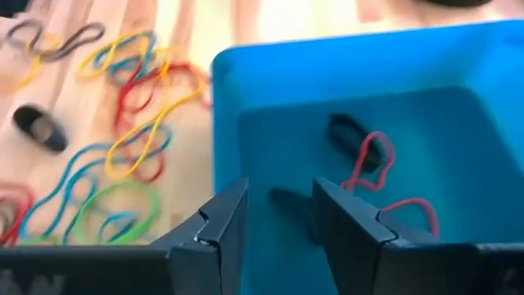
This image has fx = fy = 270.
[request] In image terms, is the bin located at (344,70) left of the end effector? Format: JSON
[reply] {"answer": false}
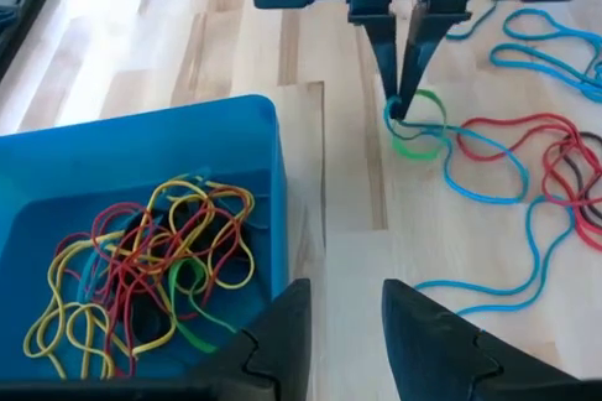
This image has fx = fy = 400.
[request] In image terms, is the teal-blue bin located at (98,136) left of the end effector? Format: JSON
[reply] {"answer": true}
